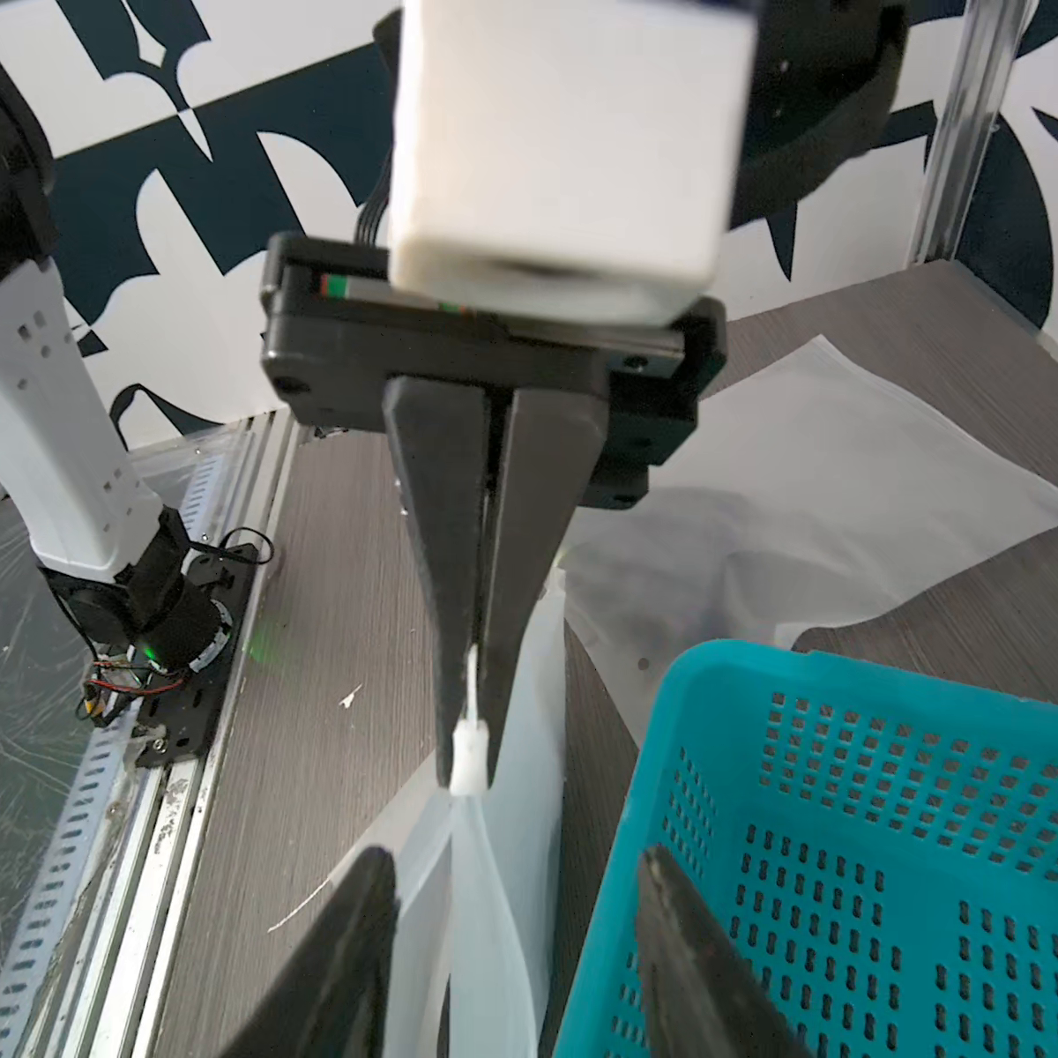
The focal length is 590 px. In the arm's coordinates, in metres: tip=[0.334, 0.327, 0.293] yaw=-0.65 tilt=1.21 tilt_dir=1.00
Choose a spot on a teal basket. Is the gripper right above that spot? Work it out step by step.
Teal basket: pixel (979, 872)
Spot straight below the gripper: (650, 1036)
Gap right in the image ~ 0.170 m
Gap up in the image ~ 0.057 m
Image right, in the arm's axes = (cos(yaw), sin(yaw)) = (cos(-0.65), sin(-0.65)) = (0.796, -0.605)
Image up, in the arm's axes = (-sin(yaw), cos(yaw)) = (0.605, 0.796)
Move = gap right * image right + gap up * image up = 0.170 * (0.796, -0.605) + 0.057 * (0.605, 0.796) = (0.170, -0.057) m
Goal = tip + move = (0.334, 0.327) + (0.170, -0.057) = (0.504, 0.270) m
Distance to move = sqrt(0.170**2 + (-0.057)**2) = 0.179 m
Lined up (within 0.02 m)? 0.179 >= 0.02, so no
